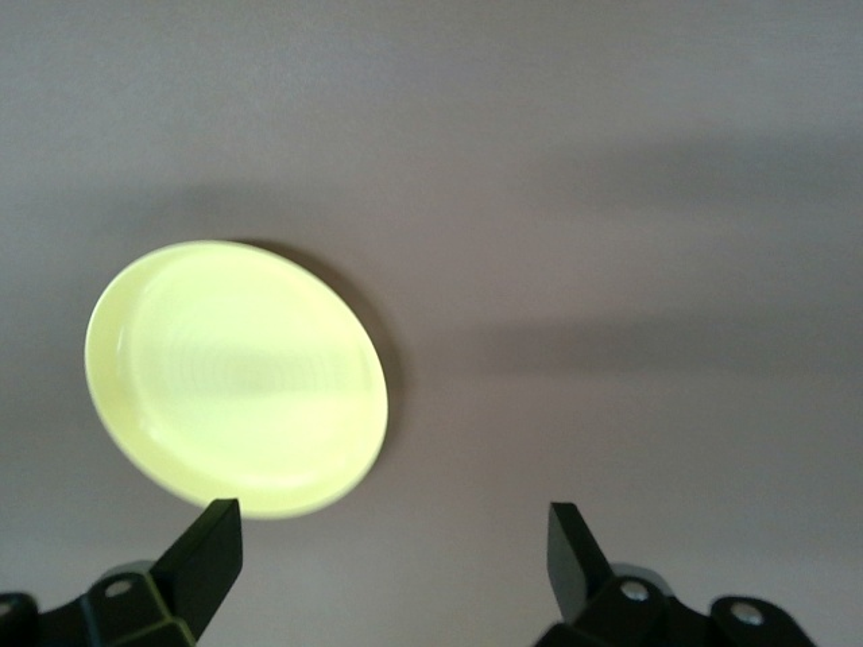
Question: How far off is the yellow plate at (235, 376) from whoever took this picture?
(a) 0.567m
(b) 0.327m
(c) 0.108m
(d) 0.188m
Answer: b

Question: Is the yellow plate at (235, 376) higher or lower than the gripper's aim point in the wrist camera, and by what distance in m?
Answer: Up by 0.009m.

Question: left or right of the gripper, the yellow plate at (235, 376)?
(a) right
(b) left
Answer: b

